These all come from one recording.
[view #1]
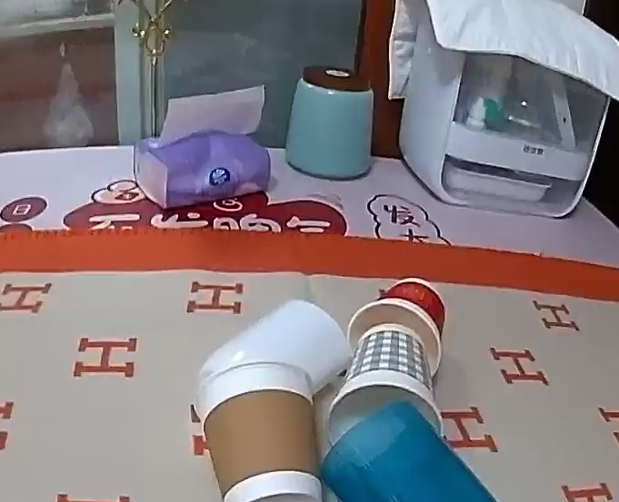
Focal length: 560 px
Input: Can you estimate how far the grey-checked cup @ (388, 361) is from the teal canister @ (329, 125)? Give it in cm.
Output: 42.8 centimeters.
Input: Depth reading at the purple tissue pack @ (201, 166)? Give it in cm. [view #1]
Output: 61.3 centimeters.
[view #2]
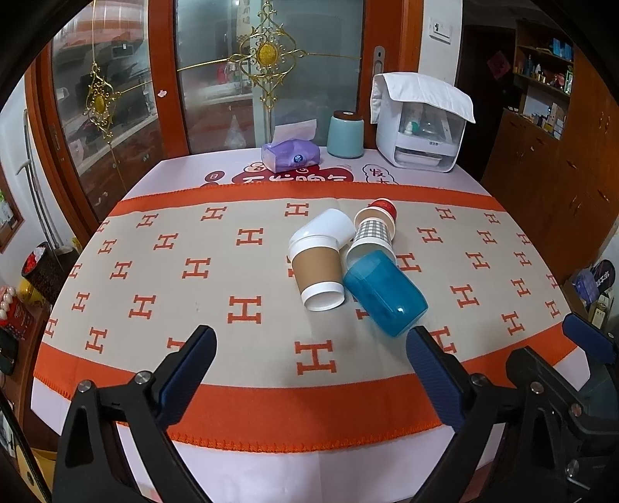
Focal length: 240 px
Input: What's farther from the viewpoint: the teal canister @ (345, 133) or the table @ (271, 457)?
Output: The teal canister.
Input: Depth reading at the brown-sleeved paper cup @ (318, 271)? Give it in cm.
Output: 28.8 centimeters.
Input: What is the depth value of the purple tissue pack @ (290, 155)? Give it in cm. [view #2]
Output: 56.4 centimeters.
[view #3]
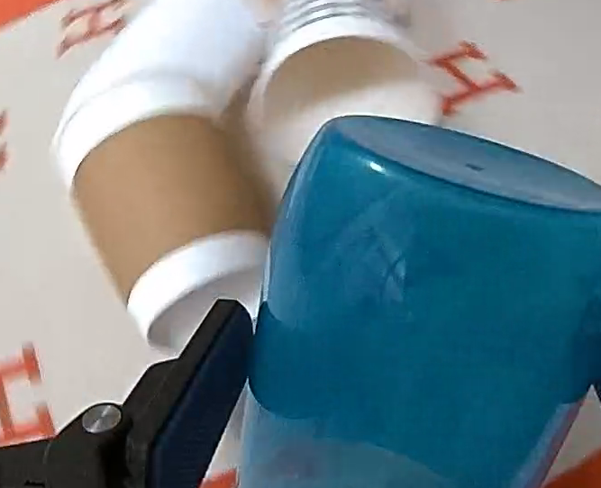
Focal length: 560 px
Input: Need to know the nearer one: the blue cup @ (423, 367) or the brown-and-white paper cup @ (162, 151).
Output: The blue cup.
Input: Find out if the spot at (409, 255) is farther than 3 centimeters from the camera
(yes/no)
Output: Yes.
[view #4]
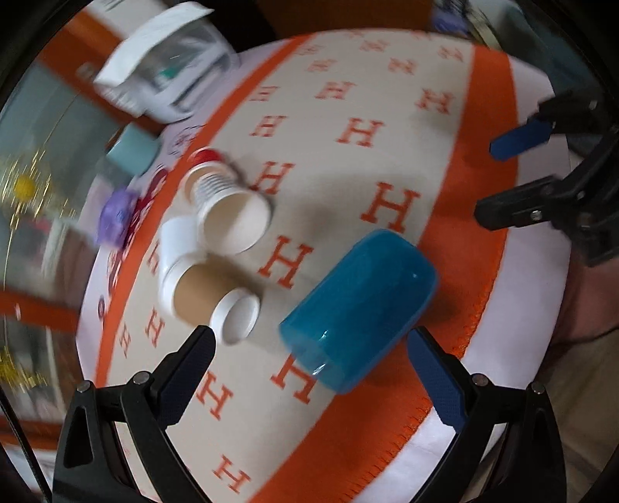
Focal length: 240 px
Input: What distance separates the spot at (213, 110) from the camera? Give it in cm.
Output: 41.4 centimeters.
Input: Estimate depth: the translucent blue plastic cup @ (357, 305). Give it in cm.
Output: 13.8 centimeters.
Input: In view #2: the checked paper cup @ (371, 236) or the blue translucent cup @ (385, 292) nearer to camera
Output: The blue translucent cup.
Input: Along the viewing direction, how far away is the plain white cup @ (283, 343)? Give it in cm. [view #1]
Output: 35.3 centimeters.
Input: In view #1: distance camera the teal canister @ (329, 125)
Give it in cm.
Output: 70.1 centimeters.
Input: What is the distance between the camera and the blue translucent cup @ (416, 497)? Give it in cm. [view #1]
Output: 27.0 centimeters.
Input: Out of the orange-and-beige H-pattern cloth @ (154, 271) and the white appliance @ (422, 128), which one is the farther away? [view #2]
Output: The white appliance.
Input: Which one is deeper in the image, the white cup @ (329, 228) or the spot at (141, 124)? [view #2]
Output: The spot at (141, 124).
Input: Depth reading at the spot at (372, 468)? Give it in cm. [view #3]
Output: 8.9 centimeters.
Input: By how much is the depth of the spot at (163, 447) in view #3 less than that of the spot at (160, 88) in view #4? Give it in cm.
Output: 26.8 centimeters.
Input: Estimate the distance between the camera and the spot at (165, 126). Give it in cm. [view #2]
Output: 61.4 centimeters.
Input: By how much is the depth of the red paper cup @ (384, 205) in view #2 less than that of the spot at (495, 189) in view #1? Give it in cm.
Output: 34.4 centimeters.
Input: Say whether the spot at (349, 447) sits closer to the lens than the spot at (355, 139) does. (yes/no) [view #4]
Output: Yes.
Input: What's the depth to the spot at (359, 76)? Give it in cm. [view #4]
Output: 27.7 centimeters.
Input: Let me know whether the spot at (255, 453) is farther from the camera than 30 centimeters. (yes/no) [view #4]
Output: No.
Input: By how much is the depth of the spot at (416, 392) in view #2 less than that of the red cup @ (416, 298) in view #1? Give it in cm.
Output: 18.0 centimeters.
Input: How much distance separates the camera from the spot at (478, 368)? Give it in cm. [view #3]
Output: 7.9 centimeters.
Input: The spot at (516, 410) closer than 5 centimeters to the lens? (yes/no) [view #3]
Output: No.
